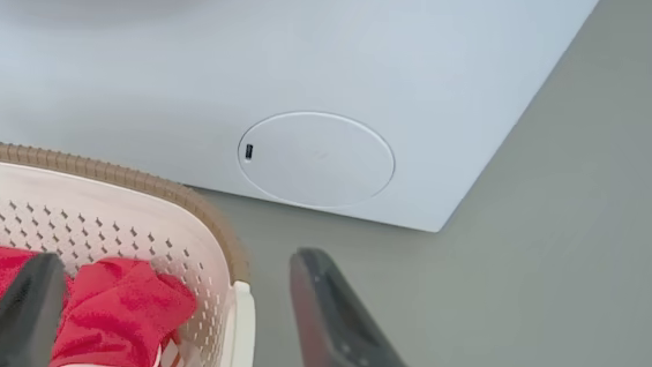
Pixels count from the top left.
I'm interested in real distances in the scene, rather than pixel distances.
Let me check the distance from point column 182, row 345 to point column 342, row 70. ~194 mm
Let me check the distance from point column 128, row 57 to point column 16, row 202. ~130 mm
Let me check the distance from point column 612, row 110 to point column 552, row 226. ~141 mm
I'm trying to tell which is farther from the camera, point column 517, row 169 or point column 342, row 70. point column 517, row 169
depth from camera for point column 16, row 202 ~355 mm
From this vantage point, how far off is point column 182, row 345? ~352 mm
